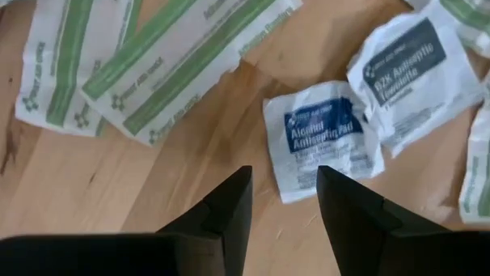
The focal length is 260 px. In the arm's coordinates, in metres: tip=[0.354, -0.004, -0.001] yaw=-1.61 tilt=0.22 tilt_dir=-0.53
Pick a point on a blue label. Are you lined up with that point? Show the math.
Blue label: at (321, 138)
Spot straight below the gripper: (284, 170)
Offset right in the image ~ 0.016 m
Offset up in the image ~ 0.015 m
Image right, in the arm's axes = (cos(yaw), sin(yaw)) = (cos(-1.61), sin(-1.61)) = (-0.039, -0.999)
Image up, in the arm's axes = (-sin(yaw), cos(yaw)) = (0.999, -0.039)
Move = offset right * image right + offset up * image up = 0.016 * (-0.039, -0.999) + 0.015 * (0.999, -0.039) = (0.014, -0.017) m
Target = tip + move = (0.354, -0.004) + (0.014, -0.017) = (0.368, -0.021) m
Distance to move = sqrt(0.014**2 + (-0.017)**2) = 0.022 m
Lined up (within 0.02 m)? 0.022 >= 0.02, so no
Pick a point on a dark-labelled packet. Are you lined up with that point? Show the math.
Dark-labelled packet: at (412, 65)
Spot straight below the gripper: (284, 170)
Offset right in the image ~ 0.055 m
Offset up in the image ~ 0.046 m
Image right, in the arm's axes = (cos(yaw), sin(yaw)) = (cos(-1.61), sin(-1.61)) = (-0.039, -0.999)
Image up, in the arm's axes = (-sin(yaw), cos(yaw)) = (0.999, -0.039)
Move = offset right * image right + offset up * image up = 0.055 * (-0.039, -0.999) + 0.046 * (0.999, -0.039) = (0.044, -0.057) m
Target = tip + move = (0.354, -0.004) + (0.044, -0.057) = (0.398, -0.061) m
Distance to move = sqrt(0.044**2 + (-0.057)**2) = 0.072 m
Lined up (within 0.02 m)? 0.072 >= 0.02, so no
